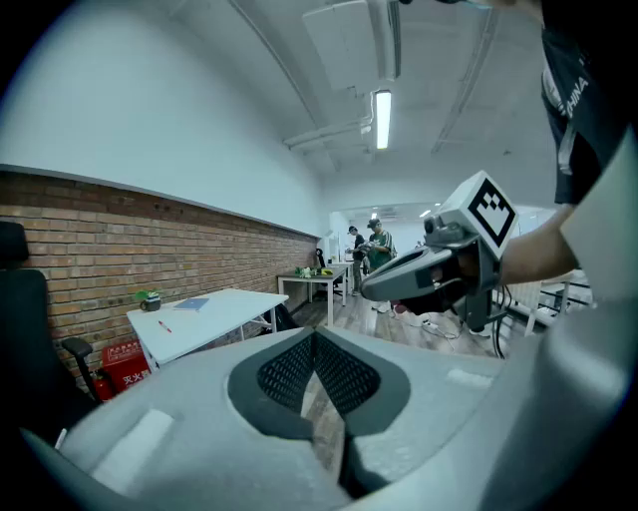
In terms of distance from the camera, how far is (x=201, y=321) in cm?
54.1

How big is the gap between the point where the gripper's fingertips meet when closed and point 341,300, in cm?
326.3

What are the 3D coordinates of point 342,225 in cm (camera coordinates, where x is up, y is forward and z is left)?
(84.4, 450.3, -81.5)

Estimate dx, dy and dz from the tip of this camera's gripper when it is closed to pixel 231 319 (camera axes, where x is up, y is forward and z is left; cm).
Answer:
(-25.3, 49.0, 38.9)

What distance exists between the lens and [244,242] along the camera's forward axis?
1.543 metres

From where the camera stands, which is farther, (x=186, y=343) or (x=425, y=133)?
(x=425, y=133)

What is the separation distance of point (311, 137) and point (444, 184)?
311.1cm

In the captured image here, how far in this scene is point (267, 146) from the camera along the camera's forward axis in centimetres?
169.9

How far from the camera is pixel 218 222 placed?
1.235 metres

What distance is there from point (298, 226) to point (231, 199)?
1.371 m

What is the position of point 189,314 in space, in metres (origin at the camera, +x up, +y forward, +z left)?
(-0.310, 0.588, 0.624)

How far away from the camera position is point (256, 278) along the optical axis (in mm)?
1695

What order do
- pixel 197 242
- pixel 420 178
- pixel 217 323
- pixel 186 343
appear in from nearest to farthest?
pixel 186 343 → pixel 217 323 → pixel 197 242 → pixel 420 178

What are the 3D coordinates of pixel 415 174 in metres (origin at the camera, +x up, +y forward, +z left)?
(1.829, 2.899, -2.315)

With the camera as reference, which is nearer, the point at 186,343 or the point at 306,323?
the point at 186,343

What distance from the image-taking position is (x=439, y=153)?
8.591 feet

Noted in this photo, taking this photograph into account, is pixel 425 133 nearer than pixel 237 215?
No

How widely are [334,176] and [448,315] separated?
3858 mm

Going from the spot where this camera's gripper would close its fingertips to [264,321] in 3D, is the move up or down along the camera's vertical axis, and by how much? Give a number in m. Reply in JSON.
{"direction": "down", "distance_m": 0.467}

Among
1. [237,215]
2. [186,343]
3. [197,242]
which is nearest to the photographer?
[186,343]

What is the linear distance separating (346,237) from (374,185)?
1844 millimetres

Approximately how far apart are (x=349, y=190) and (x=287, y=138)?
6.328 ft

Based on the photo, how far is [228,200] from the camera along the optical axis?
1.192 meters

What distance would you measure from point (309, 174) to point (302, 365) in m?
3.452

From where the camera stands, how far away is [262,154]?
161.4 centimetres

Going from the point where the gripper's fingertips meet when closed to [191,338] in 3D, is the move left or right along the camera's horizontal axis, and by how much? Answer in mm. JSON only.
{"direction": "left", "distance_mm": 446}

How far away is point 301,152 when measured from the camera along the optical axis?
2.696 m
